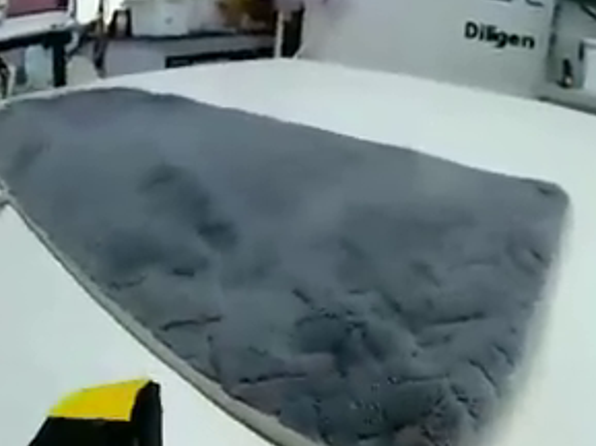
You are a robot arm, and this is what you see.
Operator: Along the viewing direction, how far away is the towel at (293,246)?
Options: 0.241 m | 0.358 m | 0.531 m | 0.163 m
Robot: 0.241 m
Operator: How far would I have to move to get from the towel at (293,246) to pixel (163,21) in a straight line?
Options: 2.490 m | 4.847 m
Robot: 2.490 m
Operator: Quick check: how far is pixel (209,279) from pixel (130,180)?
Options: 0.151 m | 0.096 m | 0.061 m
Robot: 0.151 m
Operator: depth from camera for pixel (209,279)
Options: 0.930 m | 0.442 m | 0.210 m | 0.100 m
Robot: 0.210 m
Operator: Next, the distance between pixel (79,184) and pixel (38,389).
Options: 0.200 m | 0.023 m | 0.047 m | 0.097 m
Robot: 0.200 m
